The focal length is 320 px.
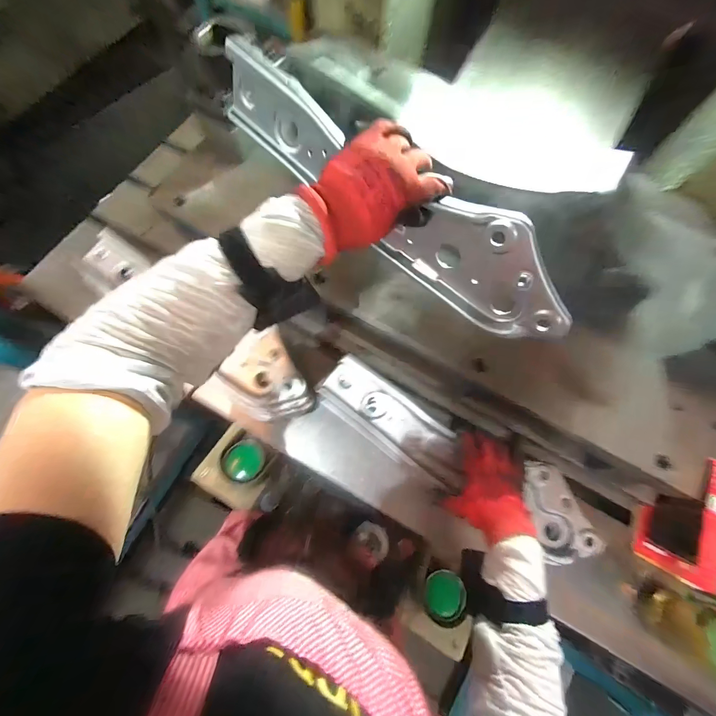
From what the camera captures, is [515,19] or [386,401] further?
[515,19]

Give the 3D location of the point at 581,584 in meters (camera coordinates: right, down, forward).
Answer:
(0.370, 0.375, 0.530)

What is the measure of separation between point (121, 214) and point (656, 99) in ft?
4.018

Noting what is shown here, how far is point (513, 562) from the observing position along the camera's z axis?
35.1cm

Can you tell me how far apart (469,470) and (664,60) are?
40.41 inches

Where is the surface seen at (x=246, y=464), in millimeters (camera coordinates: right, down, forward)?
(-230, 219, 656)

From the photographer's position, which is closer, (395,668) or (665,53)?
(395,668)

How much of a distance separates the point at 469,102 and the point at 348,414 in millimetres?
809

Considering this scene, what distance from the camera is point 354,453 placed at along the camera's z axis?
502 mm

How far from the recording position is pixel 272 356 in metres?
0.472

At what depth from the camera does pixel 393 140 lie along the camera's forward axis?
10.64 inches

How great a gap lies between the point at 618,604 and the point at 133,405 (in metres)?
0.687

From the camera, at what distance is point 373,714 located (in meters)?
0.198

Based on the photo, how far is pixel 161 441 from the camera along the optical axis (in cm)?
121.3

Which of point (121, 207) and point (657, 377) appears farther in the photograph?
point (121, 207)

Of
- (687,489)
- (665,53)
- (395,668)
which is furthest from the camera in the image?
(665,53)

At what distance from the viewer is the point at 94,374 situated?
249mm

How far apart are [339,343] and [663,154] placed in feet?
2.832

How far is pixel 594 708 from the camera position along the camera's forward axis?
0.684m

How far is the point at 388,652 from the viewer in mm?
245

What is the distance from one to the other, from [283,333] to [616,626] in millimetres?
672

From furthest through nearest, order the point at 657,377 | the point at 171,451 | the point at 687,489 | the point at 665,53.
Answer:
the point at 171,451, the point at 665,53, the point at 657,377, the point at 687,489

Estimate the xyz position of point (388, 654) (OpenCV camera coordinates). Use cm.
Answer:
(2.3, 22.8, 24.3)
